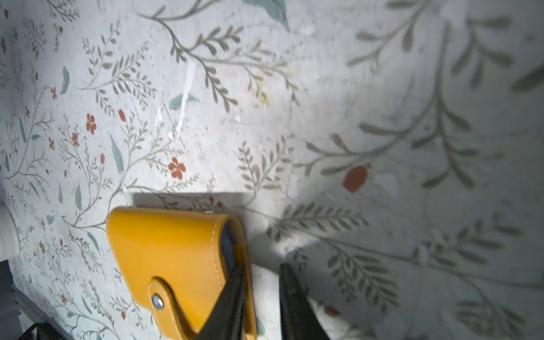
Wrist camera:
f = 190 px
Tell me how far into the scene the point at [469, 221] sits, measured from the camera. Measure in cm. 6.2
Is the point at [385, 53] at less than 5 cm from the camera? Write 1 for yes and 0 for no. 0
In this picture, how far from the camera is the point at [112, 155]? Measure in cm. 15.3
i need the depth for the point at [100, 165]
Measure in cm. 16.5
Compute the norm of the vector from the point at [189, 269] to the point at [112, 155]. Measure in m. 0.115
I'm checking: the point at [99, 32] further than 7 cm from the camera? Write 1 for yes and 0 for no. 1
